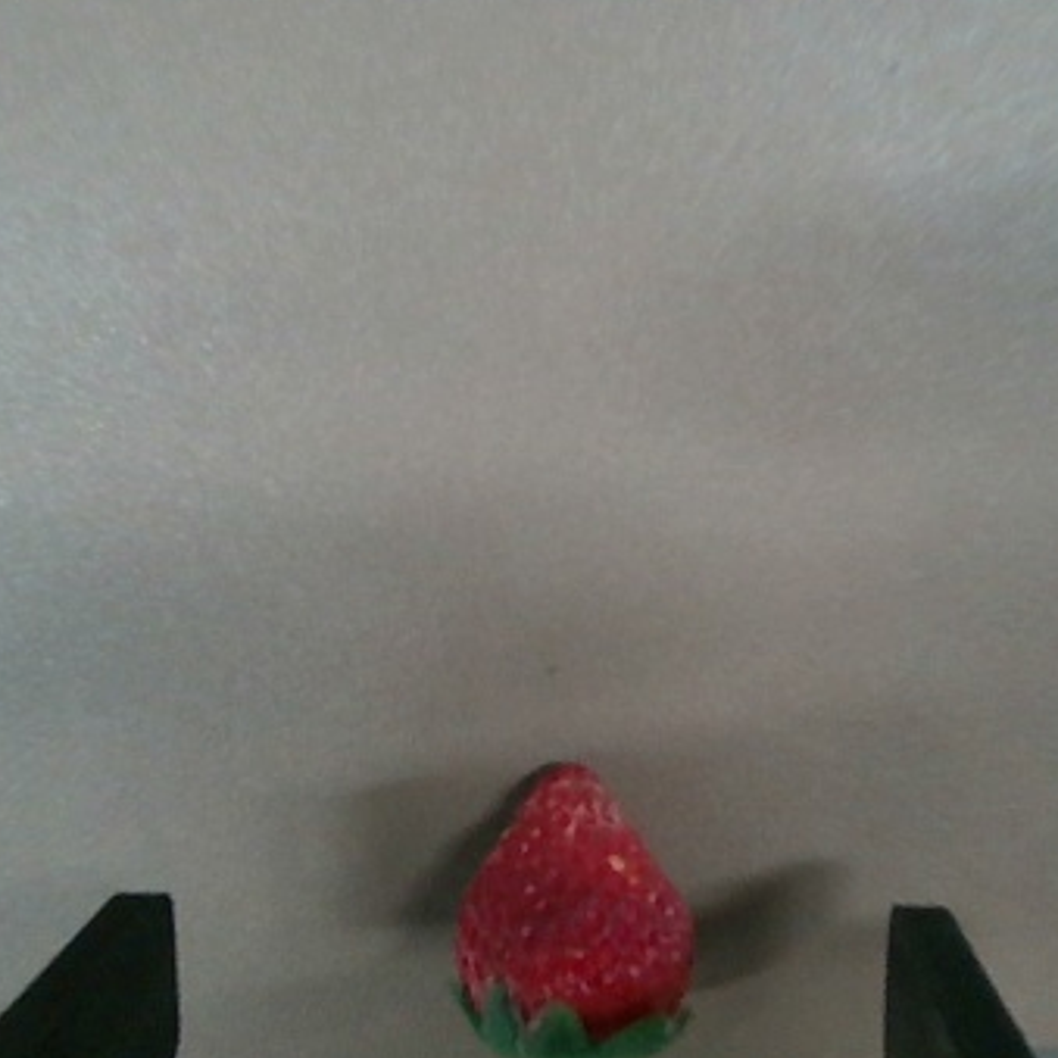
What gripper opening do I need for the strawberry? Answer: 3.1 centimetres
